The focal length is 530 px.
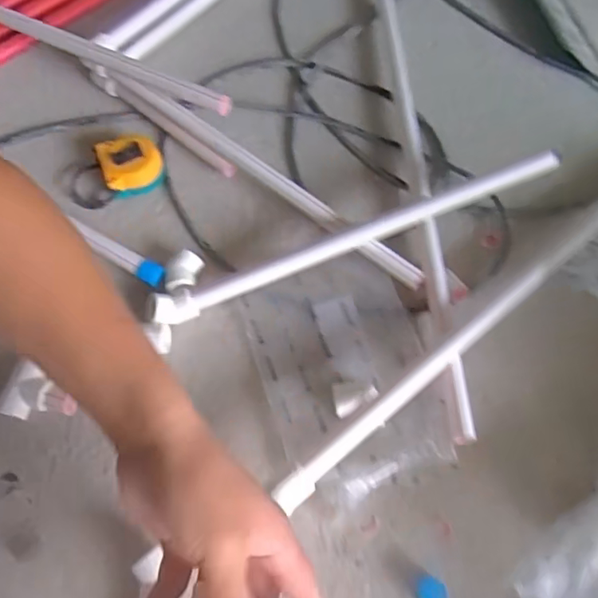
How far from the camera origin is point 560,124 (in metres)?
0.636

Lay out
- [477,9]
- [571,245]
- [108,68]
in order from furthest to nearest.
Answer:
[477,9] > [108,68] > [571,245]

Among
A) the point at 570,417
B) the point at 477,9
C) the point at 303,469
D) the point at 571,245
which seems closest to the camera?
the point at 303,469

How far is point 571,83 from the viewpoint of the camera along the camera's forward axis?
65.3cm

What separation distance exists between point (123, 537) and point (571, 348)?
43.5cm

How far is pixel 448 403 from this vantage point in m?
0.497

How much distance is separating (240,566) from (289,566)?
0.051m

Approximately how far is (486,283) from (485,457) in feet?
0.563

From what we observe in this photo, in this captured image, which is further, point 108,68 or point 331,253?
point 108,68

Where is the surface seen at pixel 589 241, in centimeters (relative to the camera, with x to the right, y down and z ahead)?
(29.8, -5.9, 54.4)

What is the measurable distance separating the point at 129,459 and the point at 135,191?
14.64 inches

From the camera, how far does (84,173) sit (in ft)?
2.030

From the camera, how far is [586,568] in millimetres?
386

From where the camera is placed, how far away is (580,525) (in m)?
0.412

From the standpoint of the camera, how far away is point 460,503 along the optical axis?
1.543ft

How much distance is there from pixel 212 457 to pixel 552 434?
0.336 m

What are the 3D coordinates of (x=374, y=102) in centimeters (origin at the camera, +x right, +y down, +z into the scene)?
(9.4, -24.4, 66.1)

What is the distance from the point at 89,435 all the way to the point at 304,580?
0.276 meters

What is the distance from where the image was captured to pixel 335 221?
21.81 inches

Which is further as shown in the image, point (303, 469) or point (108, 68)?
point (108, 68)

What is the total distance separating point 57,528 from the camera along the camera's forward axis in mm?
465

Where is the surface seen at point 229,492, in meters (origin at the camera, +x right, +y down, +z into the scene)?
(-0.036, 0.101, 0.276)
